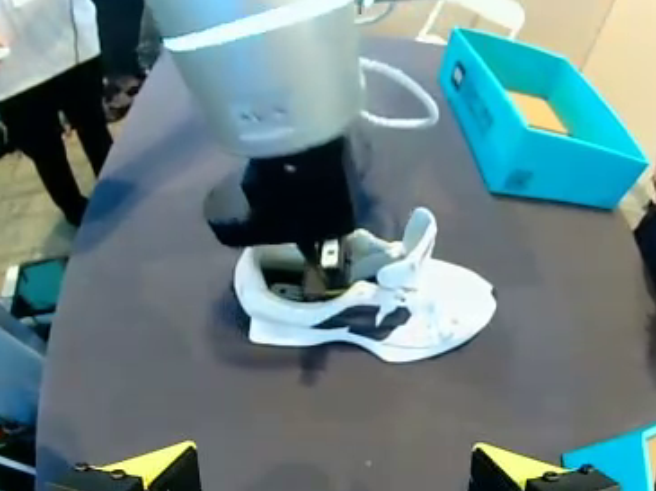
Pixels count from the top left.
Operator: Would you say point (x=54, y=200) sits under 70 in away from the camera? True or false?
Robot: True
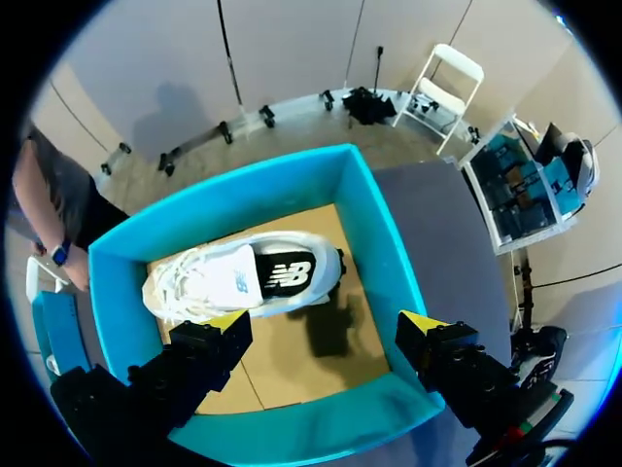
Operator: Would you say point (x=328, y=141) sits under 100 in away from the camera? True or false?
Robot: True
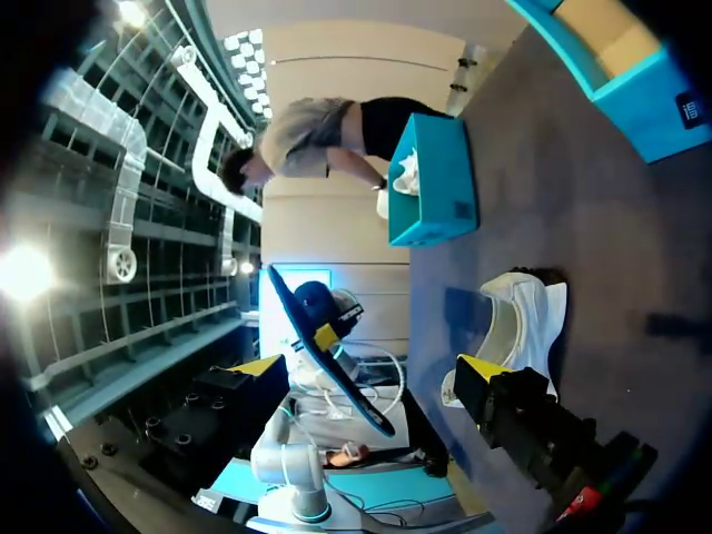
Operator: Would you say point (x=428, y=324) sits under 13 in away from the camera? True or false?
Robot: False
